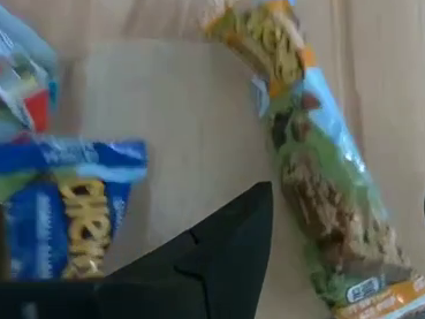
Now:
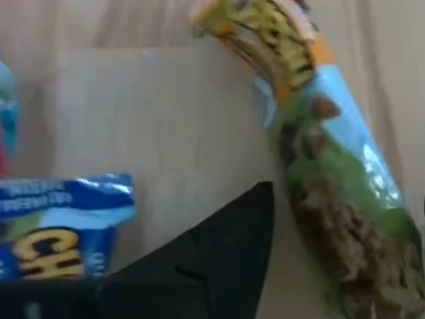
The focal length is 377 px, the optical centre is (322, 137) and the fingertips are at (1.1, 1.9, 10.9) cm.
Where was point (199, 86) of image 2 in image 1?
[205, 78]
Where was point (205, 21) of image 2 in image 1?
[215, 28]
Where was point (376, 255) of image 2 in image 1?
[346, 217]
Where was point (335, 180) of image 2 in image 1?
[316, 158]
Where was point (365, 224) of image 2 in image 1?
[338, 194]
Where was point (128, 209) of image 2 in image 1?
[142, 169]
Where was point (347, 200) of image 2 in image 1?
[325, 175]
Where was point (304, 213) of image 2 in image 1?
[290, 183]
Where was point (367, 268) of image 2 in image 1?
[339, 227]
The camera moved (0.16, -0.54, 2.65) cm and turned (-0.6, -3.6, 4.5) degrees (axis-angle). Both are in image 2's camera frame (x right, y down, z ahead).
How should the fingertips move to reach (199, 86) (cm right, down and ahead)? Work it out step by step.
Match in image 1: (205, 78)
Lens distortion: small
With the camera's turn undone = (205, 78) rotated by (0.6, 3.6, -4.5) degrees = (226, 83)
Shift in x = 226 - 199 = 27 px
Pixels from centre = 226 - 322 = -96 px
Depth = (focal length * move right - pixels from centre * move ahead) / shift = (377 * 0.16 - (-96) * 2.65) / 27 = (60.32 - (-254.4)) / 27 = 314.72 / 27 = 11.7 cm
Right of the camera = (x - centre x) * depth / focal length = (199 - 322) * 11.7 / 377 = -3.8 cm
Down from the camera = (y - centre y) * depth / focal length = (86 - 137) * 11.7 / 377 = -1.6 cm
From the fingertips = (right, down, depth) - fingertips = (-3.8, -1.6, 11.7) - (1.1, 1.9, 10.9) = (-4.9, -3.5, 0.8) cm
Between the fingers? no
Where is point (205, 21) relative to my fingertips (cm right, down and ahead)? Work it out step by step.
Match in image 1: (215, 28)
Lens distortion: small
With the camera's turn undone = (215, 28) rotated by (0.6, 3.6, -4.5) degrees = (232, 33)
Shift in x = 232 - 205 = 27 px
Pixels from centre = 232 - 322 = -90 px
Depth = (focal length * move right - pixels from centre * move ahead) / shift = (377 * 0.16 - (-90) * 2.65) / 27 = (60.32 - (-238.5)) / 27 = 298.82 / 27 = 11.1 cm
Right of the camera = (x - centre x) * depth / focal length = (205 - 322) * 11.1 / 377 = -3.4 cm
Down from the camera = (y - centre y) * depth / focal length = (21 - 137) * 11.1 / 377 = -3.4 cm
From the fingertips = (right, down, depth) - fingertips = (-3.4, -3.4, 11.1) - (1.1, 1.9, 10.9) = (-4.5, -5.3, 0.2) cm
Between the fingers? no
